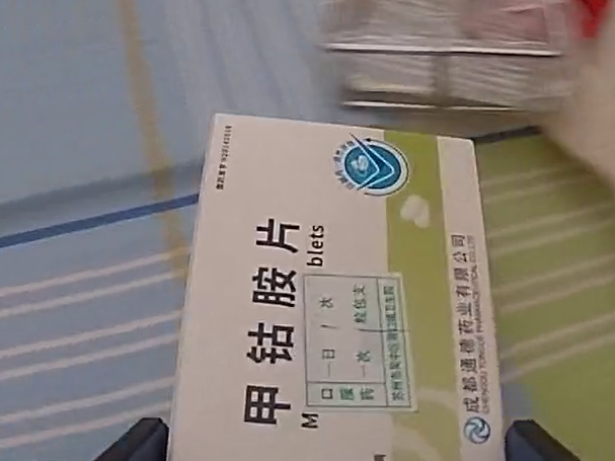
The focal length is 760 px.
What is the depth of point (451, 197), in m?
0.178
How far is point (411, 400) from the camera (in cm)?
14.7
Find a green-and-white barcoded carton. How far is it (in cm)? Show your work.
Position in the image: (339, 417)
Edges: (178, 355), (497, 383)
Size in pixels = sqrt((497 - 178)**2 + (383 - 355)**2) = 320 px
Actual size ~ 6.5 cm
Depth = focal length * actual size / size in pixels = 760 * 6.5 / 320 = 15.4 cm
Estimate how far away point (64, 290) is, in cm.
18.7
